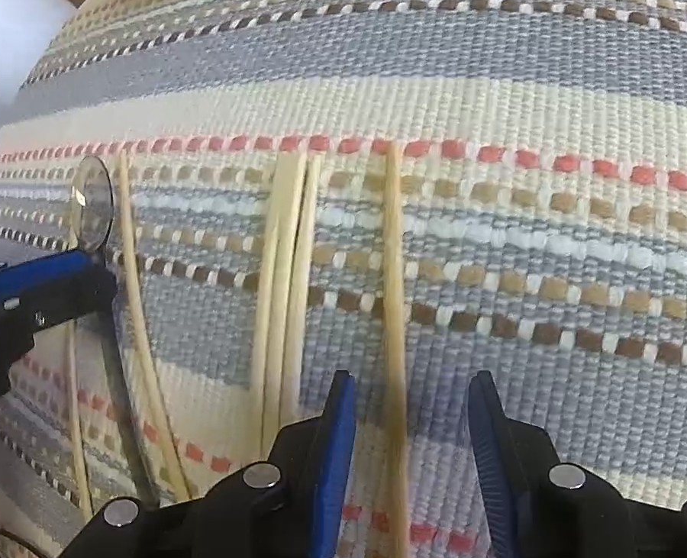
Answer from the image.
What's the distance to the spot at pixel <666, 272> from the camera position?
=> 0.12 meters
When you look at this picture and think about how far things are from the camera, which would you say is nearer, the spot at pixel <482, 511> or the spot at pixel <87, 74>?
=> the spot at pixel <482, 511>
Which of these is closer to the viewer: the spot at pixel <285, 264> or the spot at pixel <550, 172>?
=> the spot at pixel <550, 172>
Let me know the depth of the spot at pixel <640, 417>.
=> 0.11 meters
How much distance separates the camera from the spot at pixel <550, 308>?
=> 0.13 meters
